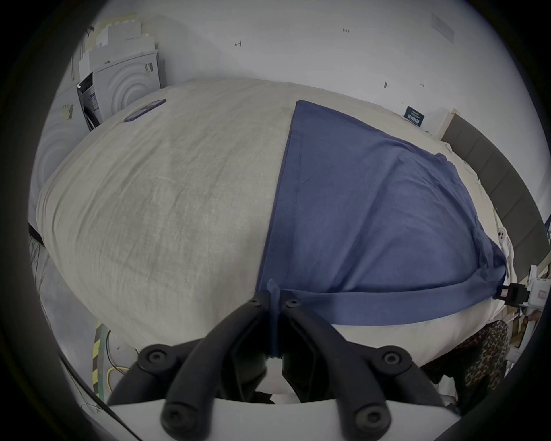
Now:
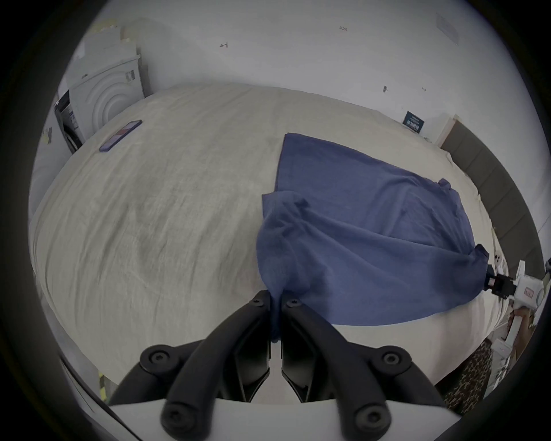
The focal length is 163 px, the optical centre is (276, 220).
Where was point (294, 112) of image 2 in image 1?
[303, 96]
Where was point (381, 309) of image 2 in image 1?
[392, 215]
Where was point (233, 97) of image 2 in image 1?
[248, 85]
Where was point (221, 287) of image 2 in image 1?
[245, 178]
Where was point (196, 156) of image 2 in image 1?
[223, 113]
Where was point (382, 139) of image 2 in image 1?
[381, 120]
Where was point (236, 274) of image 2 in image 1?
[259, 170]
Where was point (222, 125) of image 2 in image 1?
[243, 98]
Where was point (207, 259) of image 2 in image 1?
[234, 162]
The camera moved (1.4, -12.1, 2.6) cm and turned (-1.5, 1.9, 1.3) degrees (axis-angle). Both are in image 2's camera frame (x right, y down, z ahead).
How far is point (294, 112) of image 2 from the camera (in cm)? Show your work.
In image 1: (303, 96)
Lens distortion: too large to triangulate
Estimated depth ~ 41.9 cm
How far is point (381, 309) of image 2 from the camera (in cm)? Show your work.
In image 1: (392, 215)
Lens distortion: too large to triangulate
Estimated depth ~ 15.1 cm
